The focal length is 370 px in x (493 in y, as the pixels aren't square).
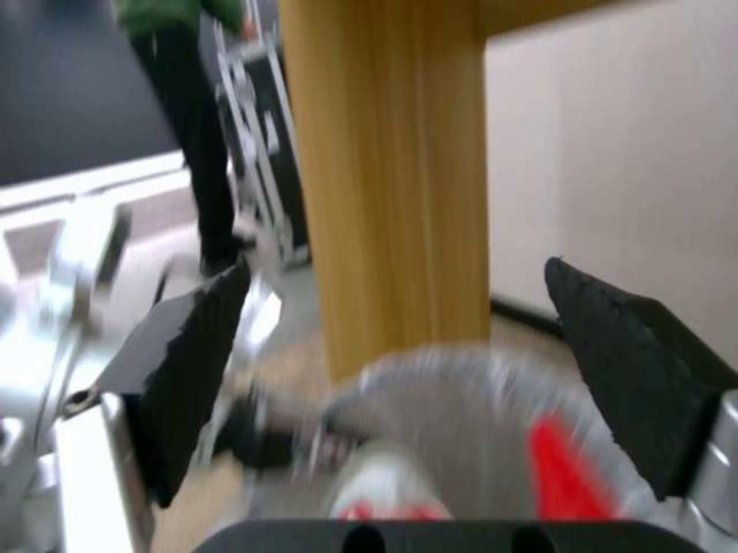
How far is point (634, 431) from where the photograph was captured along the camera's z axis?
0.09 meters

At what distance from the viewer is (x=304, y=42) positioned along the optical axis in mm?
470

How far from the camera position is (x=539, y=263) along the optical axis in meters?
1.02

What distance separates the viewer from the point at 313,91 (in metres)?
0.49

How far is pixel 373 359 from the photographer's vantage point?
0.61 m

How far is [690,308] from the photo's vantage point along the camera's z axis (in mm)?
767

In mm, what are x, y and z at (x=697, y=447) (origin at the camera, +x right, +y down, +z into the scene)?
(64, 26, 73)

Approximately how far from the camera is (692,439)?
7.3cm

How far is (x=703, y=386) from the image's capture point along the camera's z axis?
0.07 meters

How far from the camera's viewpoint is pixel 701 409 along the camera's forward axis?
71mm

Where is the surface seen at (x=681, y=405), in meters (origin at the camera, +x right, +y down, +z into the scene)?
(0.063, 0.020, 0.074)

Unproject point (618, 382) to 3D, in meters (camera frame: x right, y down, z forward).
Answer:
(0.062, 0.020, 0.092)
